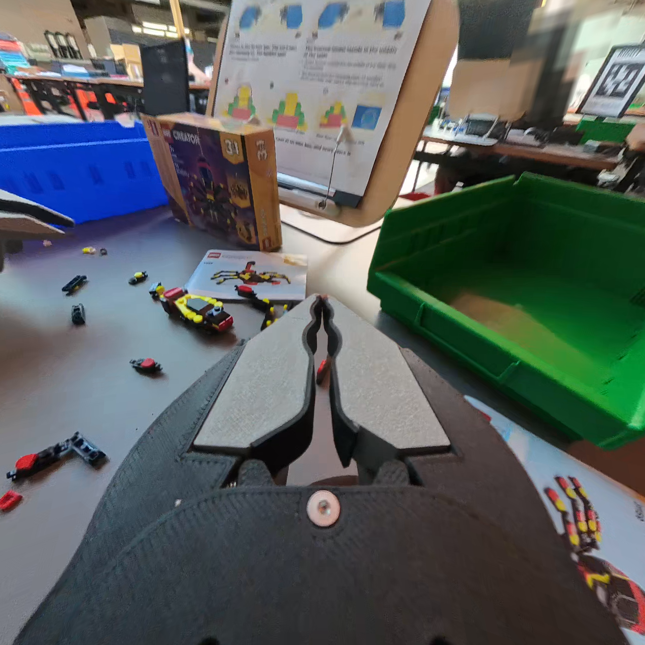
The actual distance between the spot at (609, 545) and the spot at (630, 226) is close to 34.1cm.
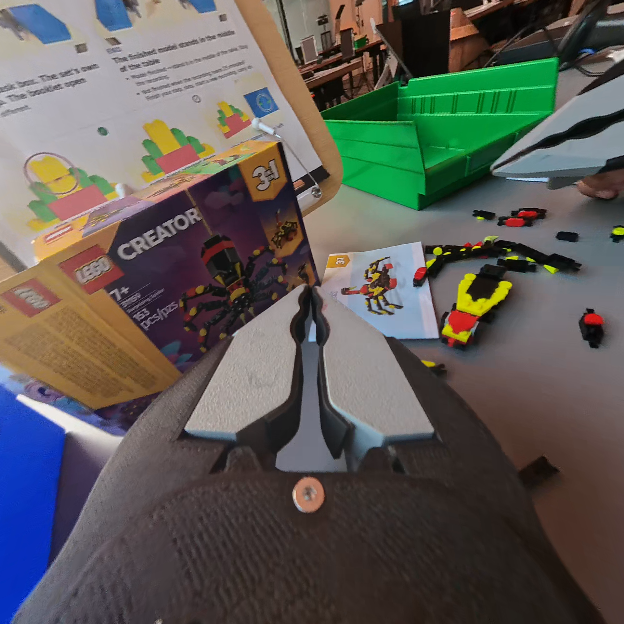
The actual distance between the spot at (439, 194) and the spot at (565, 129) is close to 14.8cm.
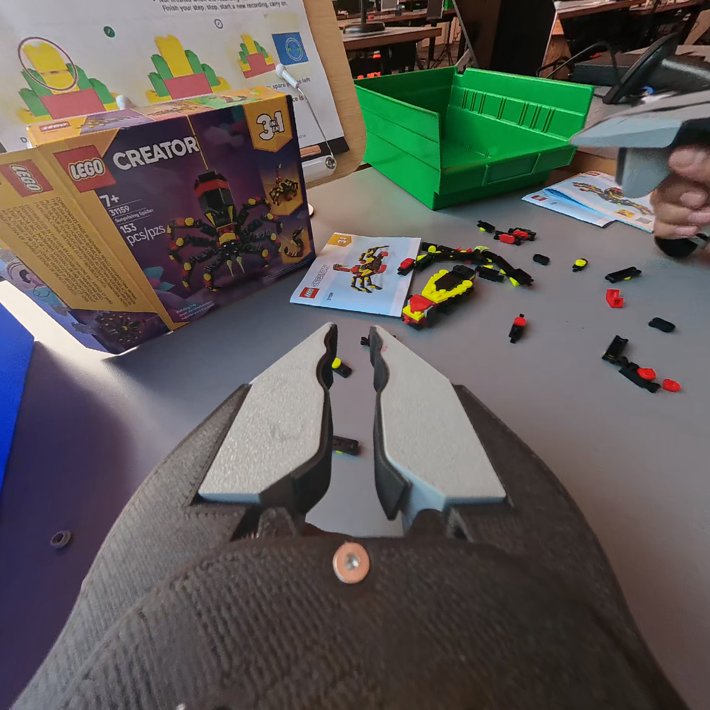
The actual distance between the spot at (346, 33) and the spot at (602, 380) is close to 241.3cm.
